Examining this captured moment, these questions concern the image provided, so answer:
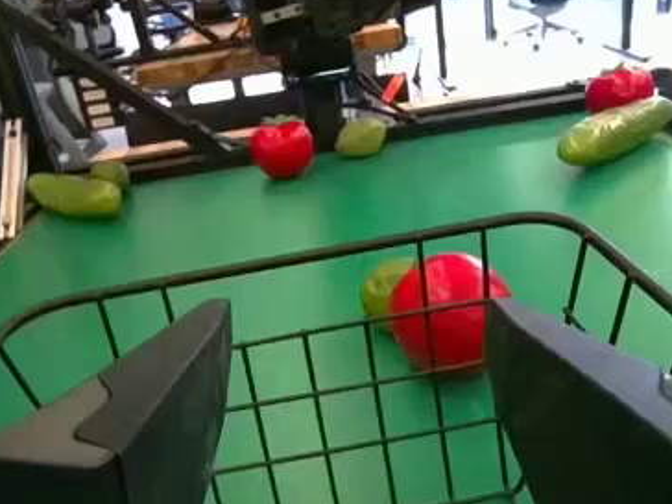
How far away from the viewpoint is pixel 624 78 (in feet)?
2.087

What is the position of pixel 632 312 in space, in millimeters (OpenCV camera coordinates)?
(179, 37, 369)

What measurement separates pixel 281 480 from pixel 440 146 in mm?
493

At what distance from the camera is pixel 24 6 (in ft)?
2.247

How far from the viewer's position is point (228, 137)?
30.45 inches

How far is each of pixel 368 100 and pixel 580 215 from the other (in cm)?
33.9

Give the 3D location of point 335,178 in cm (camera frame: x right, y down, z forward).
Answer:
(-0.2, -8.2, 66.3)

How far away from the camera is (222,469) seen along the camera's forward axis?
0.280 m

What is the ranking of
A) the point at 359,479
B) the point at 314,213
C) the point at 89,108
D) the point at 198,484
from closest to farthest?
the point at 198,484 < the point at 359,479 < the point at 314,213 < the point at 89,108

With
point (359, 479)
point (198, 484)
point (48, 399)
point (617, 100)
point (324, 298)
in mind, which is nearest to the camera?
point (198, 484)

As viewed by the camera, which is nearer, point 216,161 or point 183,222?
point 183,222

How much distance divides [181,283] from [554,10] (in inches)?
150.70

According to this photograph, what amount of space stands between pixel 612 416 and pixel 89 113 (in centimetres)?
85.7

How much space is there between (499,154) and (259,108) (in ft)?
1.673

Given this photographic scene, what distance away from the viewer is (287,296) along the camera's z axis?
44.8cm

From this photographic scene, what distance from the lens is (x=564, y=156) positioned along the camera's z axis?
0.572m

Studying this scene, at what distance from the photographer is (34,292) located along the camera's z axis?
1.693 ft

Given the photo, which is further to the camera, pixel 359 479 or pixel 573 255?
pixel 573 255

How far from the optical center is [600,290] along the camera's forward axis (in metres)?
0.393

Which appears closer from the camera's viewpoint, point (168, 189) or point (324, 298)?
point (324, 298)

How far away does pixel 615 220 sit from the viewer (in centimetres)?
47.6

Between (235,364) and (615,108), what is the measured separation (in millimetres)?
499

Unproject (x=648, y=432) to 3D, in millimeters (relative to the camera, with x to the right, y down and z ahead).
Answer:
(33, 19, 65)
